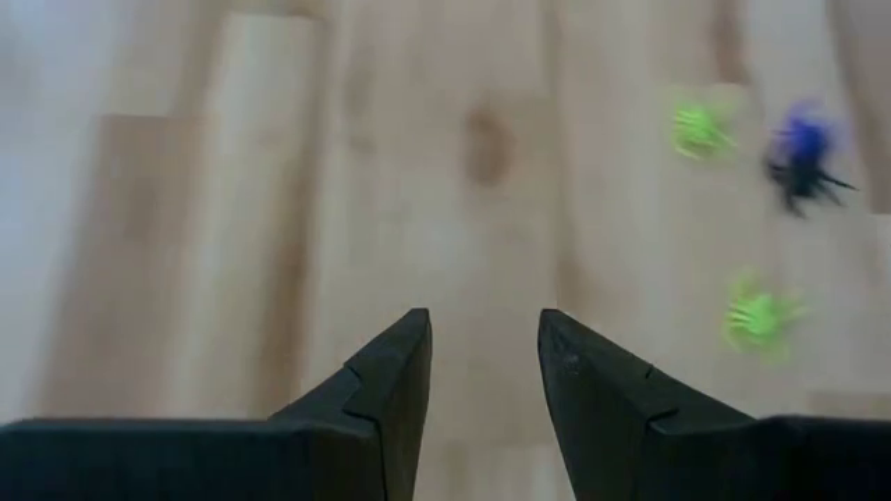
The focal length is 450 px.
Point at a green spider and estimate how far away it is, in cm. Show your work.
Location: (700, 137)
Edges: (688, 102), (709, 157)
Apparent span = √((709 - 688)² + (157 - 102)²) = 59 px
True span ≈ 2.6 cm
Depth = focal length · true span / apparent span = 450 · 2.6 / 59 = 19.8 cm
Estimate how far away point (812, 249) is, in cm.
17.8
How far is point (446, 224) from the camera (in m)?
0.172
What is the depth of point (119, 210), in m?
0.166
